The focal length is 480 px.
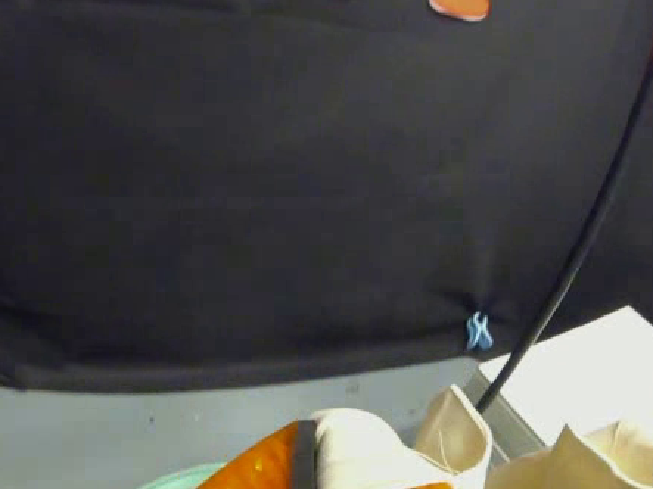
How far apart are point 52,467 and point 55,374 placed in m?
0.276

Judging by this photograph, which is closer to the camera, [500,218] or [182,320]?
[182,320]

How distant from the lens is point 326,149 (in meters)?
0.853

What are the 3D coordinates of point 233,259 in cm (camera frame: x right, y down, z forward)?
(-18.9, 3.7, 94.4)

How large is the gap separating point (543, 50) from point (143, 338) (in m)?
1.182

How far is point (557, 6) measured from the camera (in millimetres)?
845

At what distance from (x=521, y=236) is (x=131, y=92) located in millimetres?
1067

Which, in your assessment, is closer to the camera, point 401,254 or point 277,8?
point 277,8

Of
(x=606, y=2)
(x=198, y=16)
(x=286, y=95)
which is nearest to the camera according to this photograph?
(x=198, y=16)

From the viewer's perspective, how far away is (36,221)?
29.48 inches

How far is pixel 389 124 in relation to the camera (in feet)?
2.866

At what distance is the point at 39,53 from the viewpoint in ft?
1.851

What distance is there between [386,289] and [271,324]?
0.299 metres

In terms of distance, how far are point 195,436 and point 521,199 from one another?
1.086 metres

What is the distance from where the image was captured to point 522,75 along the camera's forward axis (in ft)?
3.042

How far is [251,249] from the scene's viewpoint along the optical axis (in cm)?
94.2

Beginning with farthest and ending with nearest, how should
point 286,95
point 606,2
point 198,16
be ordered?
1. point 606,2
2. point 286,95
3. point 198,16

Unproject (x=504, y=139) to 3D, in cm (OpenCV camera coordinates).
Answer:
(41.7, -27.3, 101.6)

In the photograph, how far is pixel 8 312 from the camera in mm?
857

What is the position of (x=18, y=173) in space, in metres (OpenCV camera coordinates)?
(-0.532, -0.131, 0.679)

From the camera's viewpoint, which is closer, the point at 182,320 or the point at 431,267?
the point at 182,320

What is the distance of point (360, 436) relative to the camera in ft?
0.433

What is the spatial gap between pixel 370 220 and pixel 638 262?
2.648ft
